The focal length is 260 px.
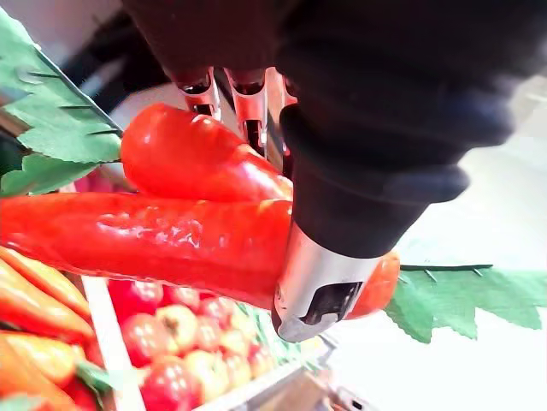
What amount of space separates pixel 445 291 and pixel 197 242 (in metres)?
0.123

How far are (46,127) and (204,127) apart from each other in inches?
4.14

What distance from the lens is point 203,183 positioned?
117 mm

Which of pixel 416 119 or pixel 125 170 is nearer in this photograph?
pixel 416 119

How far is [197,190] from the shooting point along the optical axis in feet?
0.388

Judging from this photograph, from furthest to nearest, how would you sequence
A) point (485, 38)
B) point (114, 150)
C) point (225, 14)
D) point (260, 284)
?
point (114, 150)
point (260, 284)
point (225, 14)
point (485, 38)

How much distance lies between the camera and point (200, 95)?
128 millimetres

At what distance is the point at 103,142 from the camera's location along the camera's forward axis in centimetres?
16.0

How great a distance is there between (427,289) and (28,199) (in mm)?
201

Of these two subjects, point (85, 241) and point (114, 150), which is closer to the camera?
point (85, 241)

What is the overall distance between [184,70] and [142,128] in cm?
4.0

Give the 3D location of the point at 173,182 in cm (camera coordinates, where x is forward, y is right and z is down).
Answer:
(12.0, -5.0, -1.4)

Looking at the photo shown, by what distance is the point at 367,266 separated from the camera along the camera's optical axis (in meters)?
0.074

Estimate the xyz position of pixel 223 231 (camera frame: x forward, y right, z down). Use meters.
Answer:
(0.108, -0.024, 0.008)

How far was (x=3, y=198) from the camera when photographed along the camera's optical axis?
133mm

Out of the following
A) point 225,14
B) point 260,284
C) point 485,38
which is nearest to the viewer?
point 485,38

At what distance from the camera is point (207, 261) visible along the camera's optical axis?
0.108 m

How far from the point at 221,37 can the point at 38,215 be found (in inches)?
4.56

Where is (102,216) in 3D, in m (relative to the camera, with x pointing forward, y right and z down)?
(0.115, -0.079, 0.001)

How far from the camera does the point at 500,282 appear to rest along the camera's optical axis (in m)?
0.128

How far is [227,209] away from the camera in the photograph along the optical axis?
4.43 inches

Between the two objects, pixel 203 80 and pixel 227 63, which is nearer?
pixel 227 63

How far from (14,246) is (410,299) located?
0.634 feet
